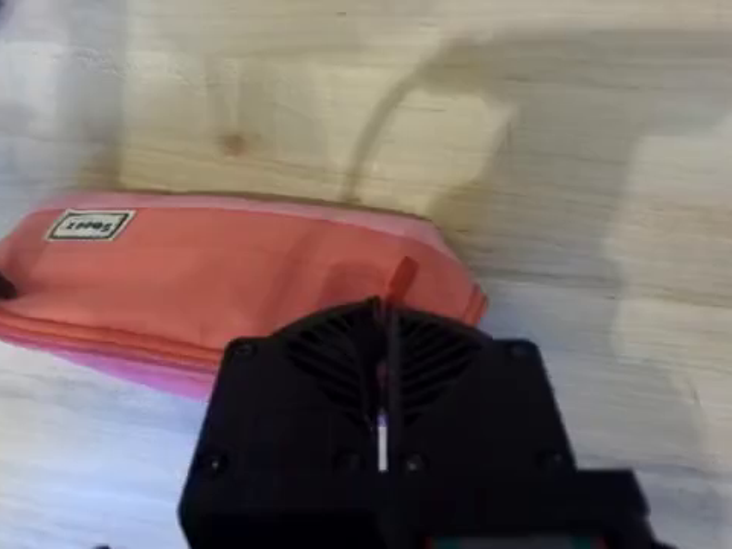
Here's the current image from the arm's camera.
<question>What's the depth of pixel [648, 128] in this frame (cm)? Format: JSON</question>
<answer>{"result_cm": 24.0}</answer>
<question>Say the depth of pixel [41, 189]. In cm, please. Format: JSON</question>
<answer>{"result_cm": 29.8}</answer>
<question>Estimate the true distance between pixel [144, 467] and pixel [118, 192]. In cm, please. Format: JSON</question>
<answer>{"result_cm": 16.6}</answer>
<question>Could you check if pixel [430, 177] is closer to the camera than 50 cm? Format: JSON</question>
<answer>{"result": true}</answer>
<question>closer one? pixel [144, 467] / pixel [645, 131]
Format: JSON</question>
<answer>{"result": "pixel [645, 131]"}</answer>
<question>does the camera sit more than 50 cm from pixel [677, 499]
Format: JSON</question>
<answer>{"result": false}</answer>
<question>Give me the range from the camera to pixel [118, 192]. In cm, please. Format: JSON</question>
<answer>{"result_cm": 27.4}</answer>
